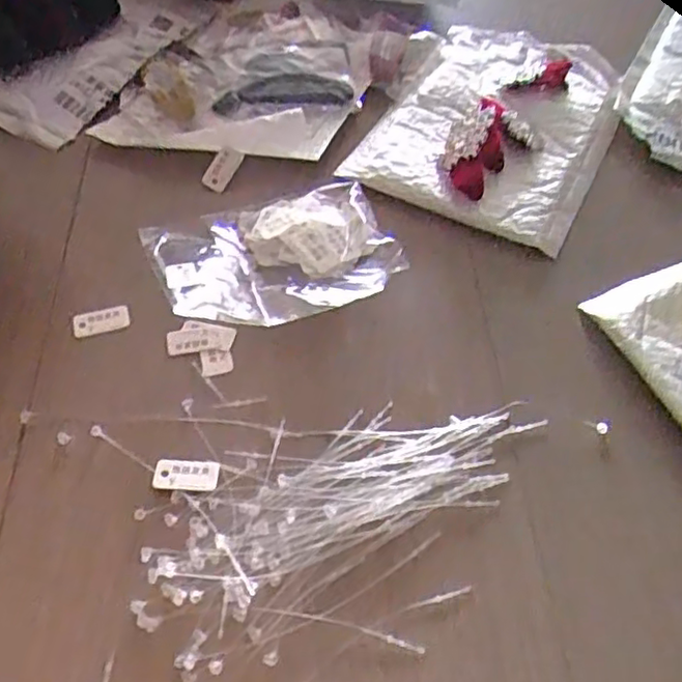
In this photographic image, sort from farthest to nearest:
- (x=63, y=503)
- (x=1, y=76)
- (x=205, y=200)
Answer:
(x=1, y=76) > (x=205, y=200) > (x=63, y=503)

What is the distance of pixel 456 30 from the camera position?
470mm

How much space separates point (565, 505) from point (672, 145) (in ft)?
0.78

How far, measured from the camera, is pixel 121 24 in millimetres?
468

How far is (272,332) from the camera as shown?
1.014ft

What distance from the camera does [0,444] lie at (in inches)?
11.41

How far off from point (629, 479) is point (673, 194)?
183mm

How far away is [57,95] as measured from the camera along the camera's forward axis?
0.42 meters

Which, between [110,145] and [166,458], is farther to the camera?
[110,145]

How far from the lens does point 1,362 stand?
31.4 cm

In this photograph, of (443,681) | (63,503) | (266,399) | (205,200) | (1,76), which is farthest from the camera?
(1,76)

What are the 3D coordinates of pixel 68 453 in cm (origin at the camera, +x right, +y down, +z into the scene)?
(-11.1, 4.6, 28.5)

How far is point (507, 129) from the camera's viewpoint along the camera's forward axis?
38.4cm

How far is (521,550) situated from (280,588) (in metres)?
0.09

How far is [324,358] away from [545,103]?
0.23m

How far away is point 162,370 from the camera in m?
0.31

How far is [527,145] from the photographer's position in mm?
390

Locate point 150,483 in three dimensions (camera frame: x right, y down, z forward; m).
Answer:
(-0.076, 0.057, 0.278)

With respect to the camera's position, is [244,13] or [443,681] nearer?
[443,681]

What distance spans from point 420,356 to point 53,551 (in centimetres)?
16.7

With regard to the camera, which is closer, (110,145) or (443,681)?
(443,681)

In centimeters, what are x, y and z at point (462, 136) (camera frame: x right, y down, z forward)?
(6.8, -11.4, 38.8)

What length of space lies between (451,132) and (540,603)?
0.848ft
